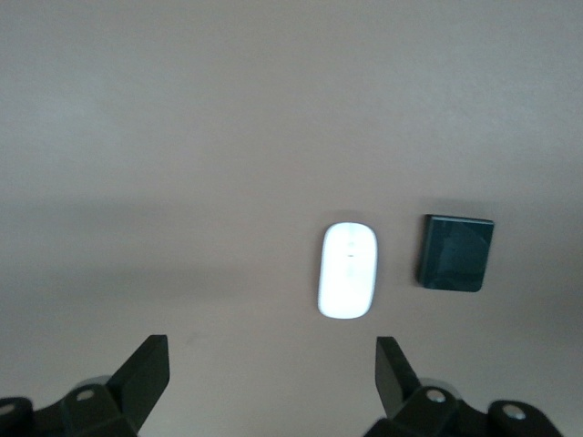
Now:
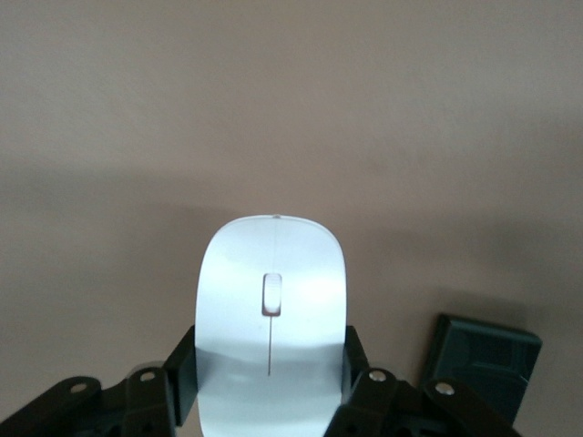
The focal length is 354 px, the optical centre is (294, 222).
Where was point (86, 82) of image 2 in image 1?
[193, 98]
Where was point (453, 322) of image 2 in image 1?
[433, 217]
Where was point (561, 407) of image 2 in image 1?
[514, 267]
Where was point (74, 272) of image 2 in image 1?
[196, 215]
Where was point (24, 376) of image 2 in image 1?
[173, 284]
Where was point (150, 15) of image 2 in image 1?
[226, 53]
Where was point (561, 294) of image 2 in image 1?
[504, 192]
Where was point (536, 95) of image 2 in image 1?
[468, 65]
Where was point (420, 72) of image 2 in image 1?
[392, 62]
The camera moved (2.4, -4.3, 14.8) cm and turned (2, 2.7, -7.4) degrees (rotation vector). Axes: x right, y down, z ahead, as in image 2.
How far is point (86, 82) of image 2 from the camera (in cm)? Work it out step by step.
Match in image 1: (193, 98)
Lens distortion: small
Without the rotation = (193, 98) rotated by (-2, -2.7, 7.4) degrees = (192, 97)
Shift in x = 192 - 86 = 106 px
Pixels from centre = 192 - 294 = -102 px
Depth = (focal length × move right - pixels from centre × move ahead) / shift = (354 × 2.4 - (-102) × 14.8) / 106 = (849.6 - (-1509.6)) / 106 = 2359.2 / 106 = 22.3 cm
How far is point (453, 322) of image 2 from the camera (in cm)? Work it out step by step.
Match in image 1: (433, 217)
Lens distortion: small
Without the rotation = (433, 217) rotated by (-2, -2.7, 7.4) degrees = (413, 246)
Shift in y = 246 - 322 = -76 px
Pixels from centre = 246 - 222 = 24 px
Depth = (focal length × move down - pixels from centre × move ahead) / shift = (354 × (-4.3) - 24 × 14.8) / (-76) = (-1522.2 - 355.2) / (-76) = -1877.4 / (-76) = 24.7 cm
